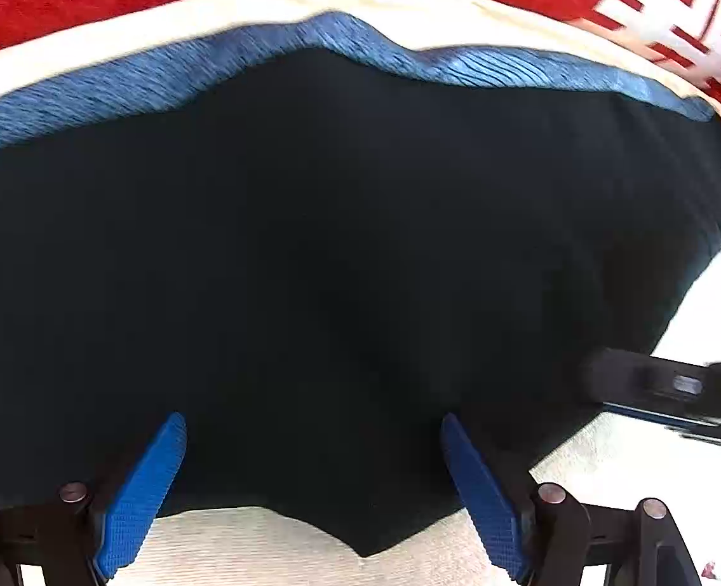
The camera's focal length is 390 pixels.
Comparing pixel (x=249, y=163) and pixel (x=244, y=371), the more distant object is pixel (x=249, y=163).
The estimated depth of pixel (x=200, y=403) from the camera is 0.128 meters.
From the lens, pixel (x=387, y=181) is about 0.163 meters away.
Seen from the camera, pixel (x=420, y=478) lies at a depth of 0.135 meters.
